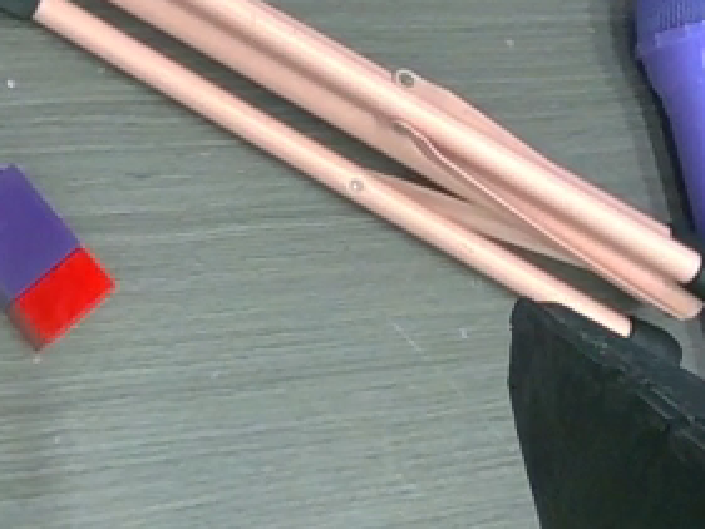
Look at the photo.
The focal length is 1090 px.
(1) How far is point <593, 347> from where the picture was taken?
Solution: 0.126 metres
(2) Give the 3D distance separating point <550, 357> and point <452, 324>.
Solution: 0.324 metres
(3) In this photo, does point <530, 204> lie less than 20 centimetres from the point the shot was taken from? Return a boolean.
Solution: false
